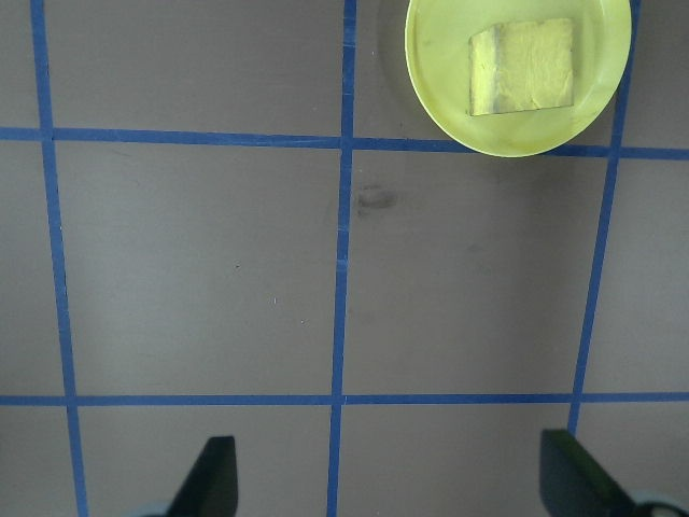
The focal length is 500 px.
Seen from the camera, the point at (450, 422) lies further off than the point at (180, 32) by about 3.9 inches.
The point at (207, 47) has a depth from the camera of 15.6 inches.
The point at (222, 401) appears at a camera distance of 18.4 inches.
